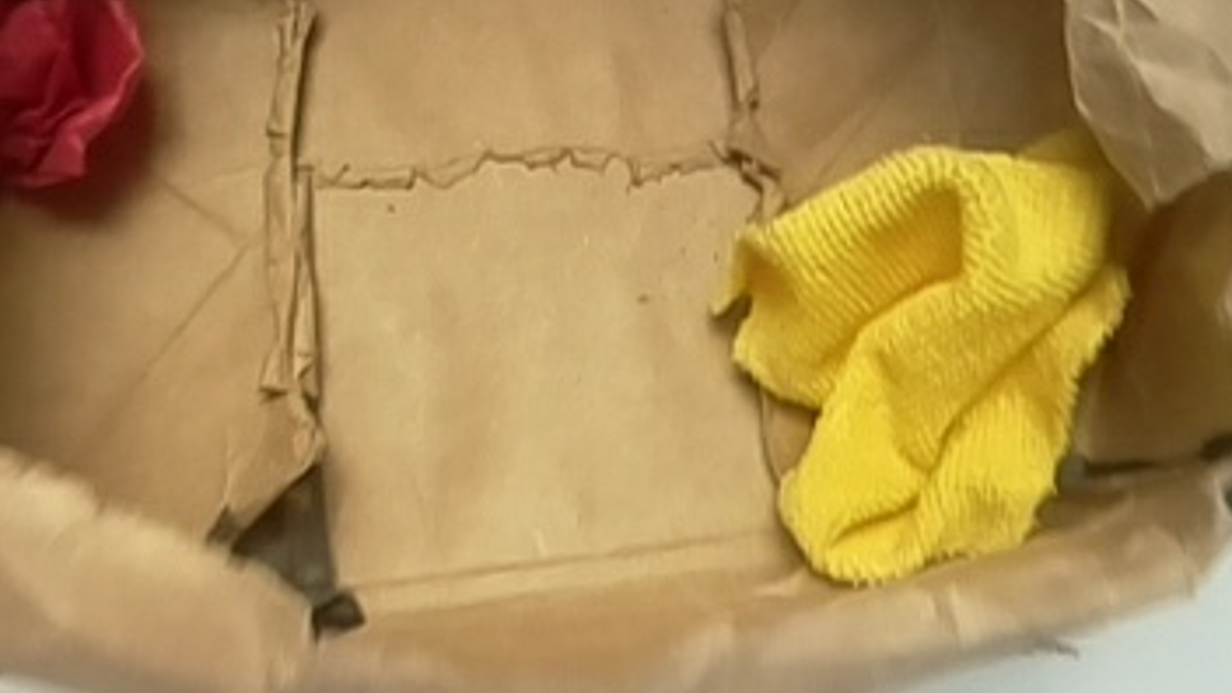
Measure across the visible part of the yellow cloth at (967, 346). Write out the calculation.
Real size ≈ 6.9 cm
Endpoints: (778, 403), (1127, 299)
Size in the image = √((1127 - 778)² + (403 - 299)²) = 364 px
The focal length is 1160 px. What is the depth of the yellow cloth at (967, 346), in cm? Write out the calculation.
Depth = focal length × real size / size in the image = 1160 × 6.9 / 364 = 22.0 cm
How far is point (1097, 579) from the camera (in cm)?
13.2
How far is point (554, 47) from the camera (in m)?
0.263
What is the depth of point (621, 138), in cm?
26.2
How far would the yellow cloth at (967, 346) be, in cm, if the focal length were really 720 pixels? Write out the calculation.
Depth = focal length × real size / size in the image = 720 × 6.9 / 364 = 13.6 cm
